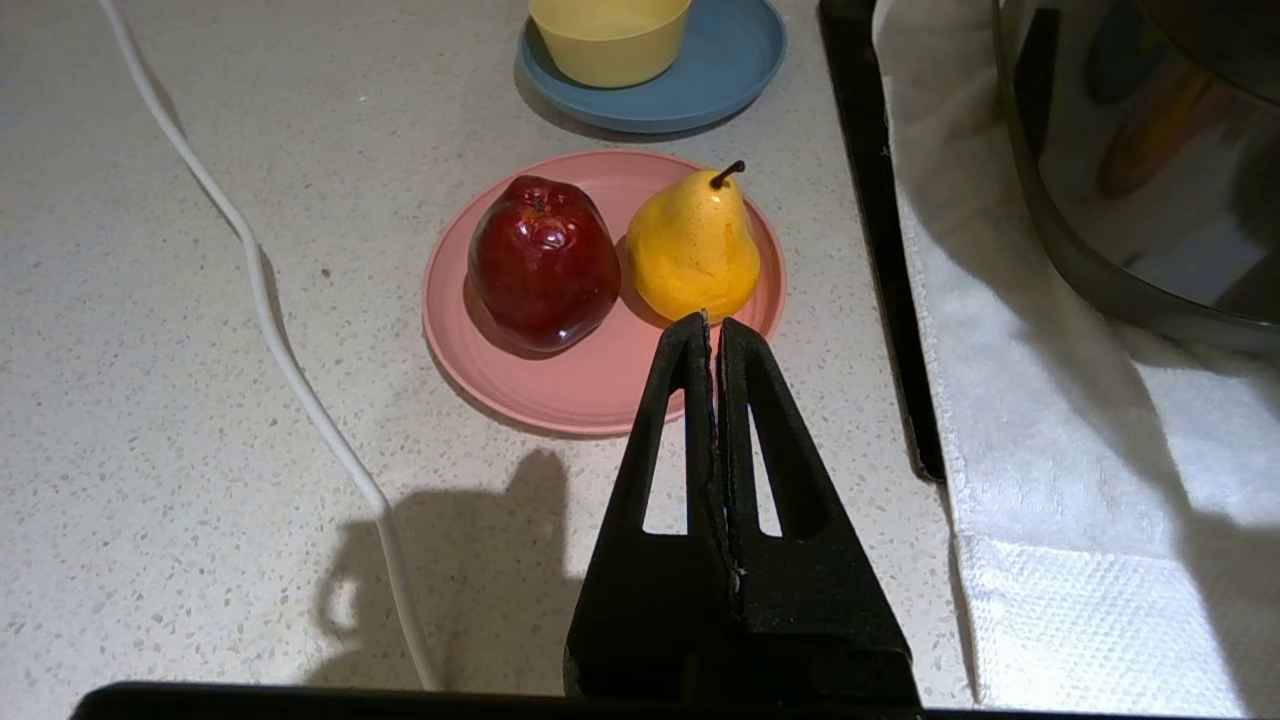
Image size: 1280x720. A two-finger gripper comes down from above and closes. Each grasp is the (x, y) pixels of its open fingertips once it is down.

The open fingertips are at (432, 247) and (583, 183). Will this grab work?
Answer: No

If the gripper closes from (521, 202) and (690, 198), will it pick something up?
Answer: No

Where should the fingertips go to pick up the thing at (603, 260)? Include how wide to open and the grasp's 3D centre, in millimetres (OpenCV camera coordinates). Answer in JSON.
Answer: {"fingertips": [[469, 306], [625, 220]], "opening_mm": 88, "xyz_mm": [-45, -51, 315]}

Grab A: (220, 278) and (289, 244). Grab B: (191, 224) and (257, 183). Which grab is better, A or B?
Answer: B

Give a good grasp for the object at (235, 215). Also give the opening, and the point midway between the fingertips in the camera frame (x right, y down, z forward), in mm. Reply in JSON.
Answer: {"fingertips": [[202, 214], [247, 191]], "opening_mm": 31, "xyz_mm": [-272, -107, 418]}

